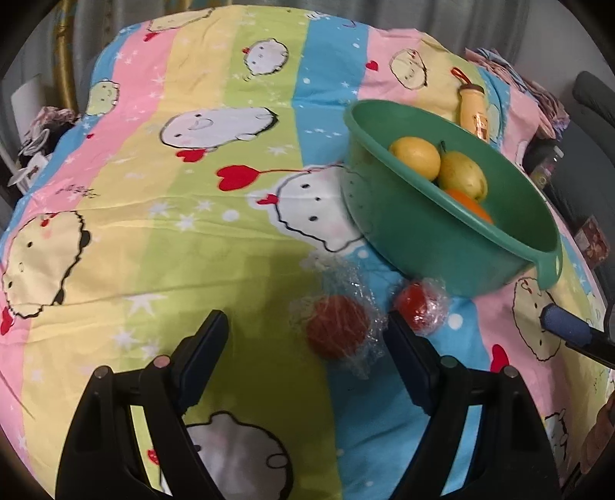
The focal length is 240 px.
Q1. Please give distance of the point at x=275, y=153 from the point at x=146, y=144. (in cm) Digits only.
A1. 17.9

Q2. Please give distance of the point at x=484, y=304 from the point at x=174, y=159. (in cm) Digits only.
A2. 32.7

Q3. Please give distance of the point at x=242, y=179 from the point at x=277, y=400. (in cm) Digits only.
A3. 17.7

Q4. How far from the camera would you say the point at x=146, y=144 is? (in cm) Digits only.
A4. 23.0

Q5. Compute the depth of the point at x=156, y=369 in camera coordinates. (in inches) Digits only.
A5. 2.5

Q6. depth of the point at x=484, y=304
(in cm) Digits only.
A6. 14.7

